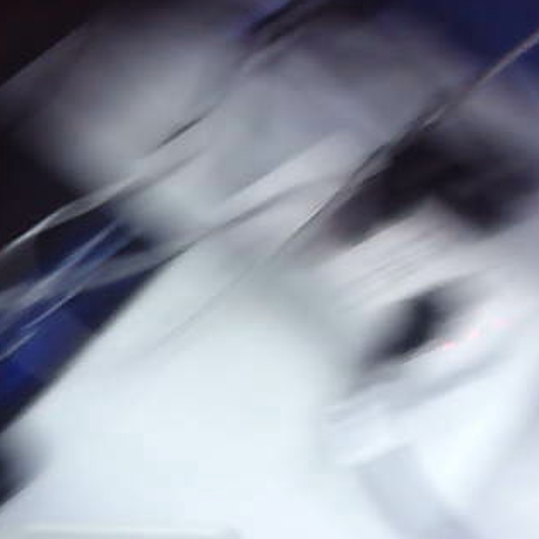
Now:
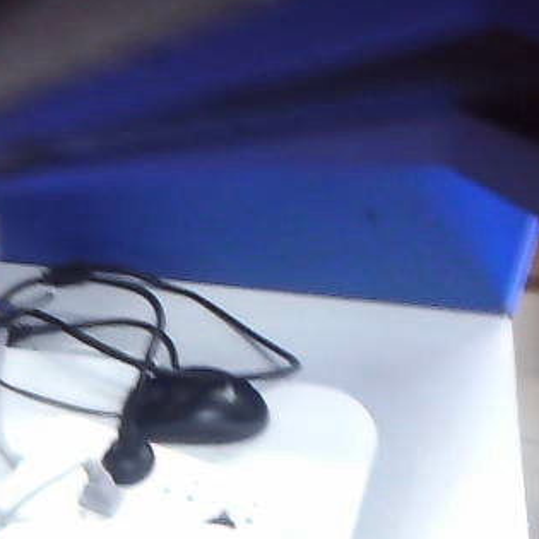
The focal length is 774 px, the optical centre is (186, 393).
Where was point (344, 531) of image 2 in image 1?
out of view
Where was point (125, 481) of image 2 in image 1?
[350, 233]
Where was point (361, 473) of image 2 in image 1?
out of view
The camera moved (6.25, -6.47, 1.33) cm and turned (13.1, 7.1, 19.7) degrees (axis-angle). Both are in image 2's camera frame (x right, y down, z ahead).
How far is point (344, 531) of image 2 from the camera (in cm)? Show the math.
In image 1: out of view, so can't triangulate
Estimated depth ≈ 52.3 cm
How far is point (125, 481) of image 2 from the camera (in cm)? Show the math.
In image 1: (350, 233)
Lens distortion: small
Corrected for the turn = (350, 233) rotated by (-13.1, -7.1, -19.7) degrees = (219, 382)
Parallax in y = 382 - 481 = -99 px
Pixels from centre = 382 - 393 = -11 px
Depth = (focal length · move down - pixels from centre · move ahead) / parallax = (774 · (-6.47) - (-11) · 1.33) / (-99) = (-5007.78 - (-14.63)) / (-99) = -4993.15 / (-99) = 50.4 cm
